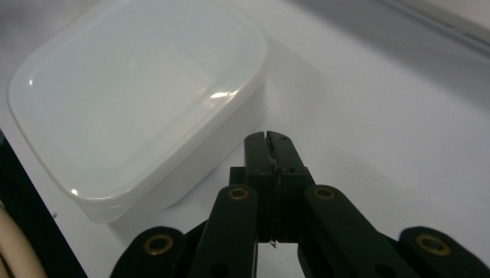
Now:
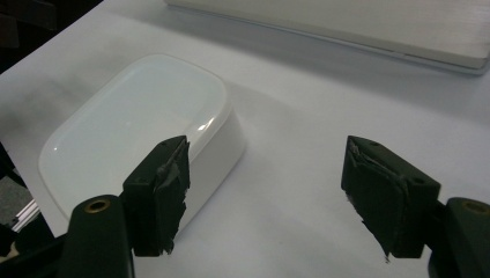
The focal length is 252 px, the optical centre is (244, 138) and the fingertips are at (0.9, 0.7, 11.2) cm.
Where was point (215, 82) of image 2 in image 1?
[255, 37]
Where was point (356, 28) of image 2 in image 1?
out of view
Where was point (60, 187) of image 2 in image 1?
[39, 133]
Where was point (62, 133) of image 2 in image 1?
[40, 61]
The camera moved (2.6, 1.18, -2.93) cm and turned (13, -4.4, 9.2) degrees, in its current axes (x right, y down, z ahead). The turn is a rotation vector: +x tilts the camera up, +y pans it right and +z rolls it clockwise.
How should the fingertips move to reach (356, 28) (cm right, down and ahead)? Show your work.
In image 1: out of view, so can't triangulate
Depth ≈ 23.2 cm
Right of the camera = (x - centre x) × depth / focal length = (356 - 244) × 23.2 / 252 = 10.3 cm
Down from the camera = (y - centre y) × depth / focal length = (28 - 138) × 23.2 / 252 = -10.1 cm
From the fingertips = (right, down, depth) - fingertips = (10.3, -10.1, 23.2) - (0.9, 0.7, 11.2) = (9.4, -10.8, 12.0) cm
Would the fingertips close on that exact spot? no
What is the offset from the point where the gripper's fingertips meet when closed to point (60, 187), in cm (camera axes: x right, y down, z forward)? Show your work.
In image 1: (39, 133)
Lens distortion: small
Corrected for the turn = (39, 133) rotated by (-13, 4.4, -9.2) degrees = (69, 220)
Parallax in y = 220 - 187 = 33 px
Pixels from centre = 220 - 138 = 82 px
Depth = (focal length × move down - pixels from centre × move ahead) / parallax = (252 × 1.18 - 82 × (-2.93)) / 33 = (297.36 - (-240.26)) / 33 = 537.62 / 33 = 16.3 cm
Right of the camera = (x - centre x) × depth / focal length = (60 - 244) × 16.3 / 252 = -11.9 cm
Down from the camera = (y - centre y) × depth / focal length = (187 - 138) × 16.3 / 252 = 3.2 cm
From the fingertips = (right, down, depth) - fingertips = (-11.9, 3.2, 16.3) - (0.9, 0.7, 11.2) = (-12.8, 2.5, 5.1) cm
Would the fingertips close on that exact spot? no
